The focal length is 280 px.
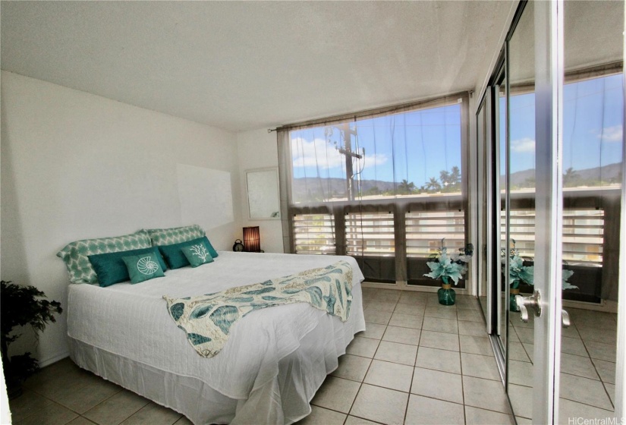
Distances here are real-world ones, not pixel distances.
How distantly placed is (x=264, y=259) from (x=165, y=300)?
1.40 meters

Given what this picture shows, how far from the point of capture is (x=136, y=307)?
6.41 feet

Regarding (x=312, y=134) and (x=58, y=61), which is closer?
(x=58, y=61)

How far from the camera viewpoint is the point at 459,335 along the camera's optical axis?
257 centimetres

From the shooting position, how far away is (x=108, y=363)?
2.12 metres

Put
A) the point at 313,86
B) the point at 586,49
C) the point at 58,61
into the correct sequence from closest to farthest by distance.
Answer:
the point at 586,49 < the point at 58,61 < the point at 313,86

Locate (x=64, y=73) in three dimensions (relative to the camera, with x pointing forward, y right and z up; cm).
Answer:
(246, -223, 124)

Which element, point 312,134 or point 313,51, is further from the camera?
point 312,134

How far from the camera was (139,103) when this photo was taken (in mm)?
3260

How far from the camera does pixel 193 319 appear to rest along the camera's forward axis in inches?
67.1

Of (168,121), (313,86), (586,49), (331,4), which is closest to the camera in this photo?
(586,49)

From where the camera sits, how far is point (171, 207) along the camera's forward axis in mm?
3676

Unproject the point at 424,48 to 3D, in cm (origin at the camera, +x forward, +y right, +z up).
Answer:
(235, 95, 140)

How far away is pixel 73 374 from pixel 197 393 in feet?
4.95

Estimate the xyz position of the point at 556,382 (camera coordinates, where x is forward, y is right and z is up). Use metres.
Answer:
(0.83, 0.74, -0.51)

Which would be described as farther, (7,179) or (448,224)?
(448,224)

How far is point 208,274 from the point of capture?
110 inches

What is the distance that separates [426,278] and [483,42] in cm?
274

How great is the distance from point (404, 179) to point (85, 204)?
12.1 ft

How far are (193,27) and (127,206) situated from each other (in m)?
2.17

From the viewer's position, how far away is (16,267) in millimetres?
2334

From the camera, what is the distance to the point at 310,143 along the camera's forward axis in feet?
14.1

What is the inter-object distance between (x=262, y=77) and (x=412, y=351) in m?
2.91
